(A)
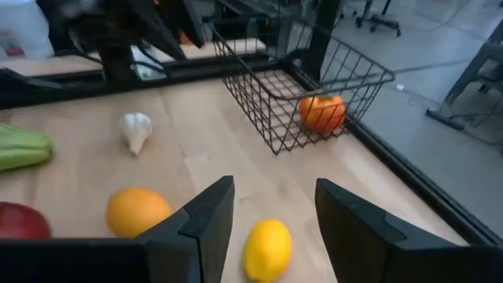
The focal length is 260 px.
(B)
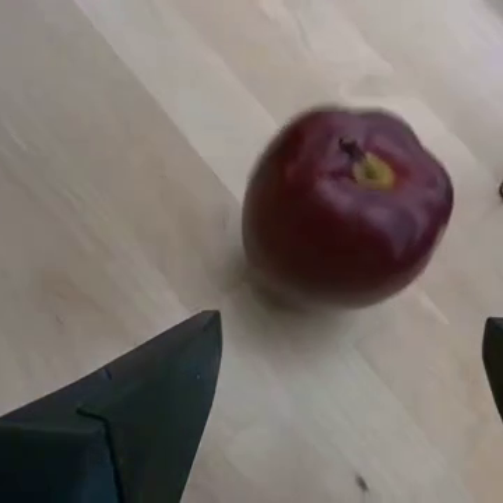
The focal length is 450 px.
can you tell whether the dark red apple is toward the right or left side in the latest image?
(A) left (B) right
B
